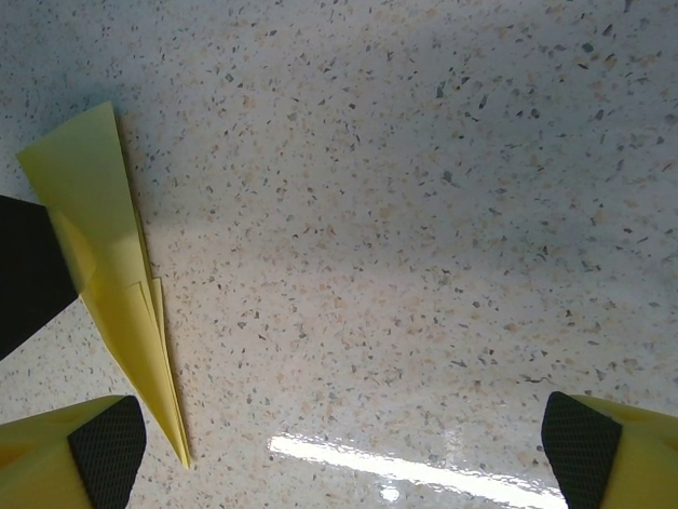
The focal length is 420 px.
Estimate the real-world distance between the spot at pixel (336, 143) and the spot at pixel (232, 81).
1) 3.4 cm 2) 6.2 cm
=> 2) 6.2 cm
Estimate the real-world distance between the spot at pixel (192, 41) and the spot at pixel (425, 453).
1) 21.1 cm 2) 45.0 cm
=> 1) 21.1 cm
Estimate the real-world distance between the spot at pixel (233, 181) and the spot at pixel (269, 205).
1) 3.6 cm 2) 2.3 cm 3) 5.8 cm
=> 2) 2.3 cm
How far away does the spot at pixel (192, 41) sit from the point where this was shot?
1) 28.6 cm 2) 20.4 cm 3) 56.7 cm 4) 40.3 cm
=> 2) 20.4 cm
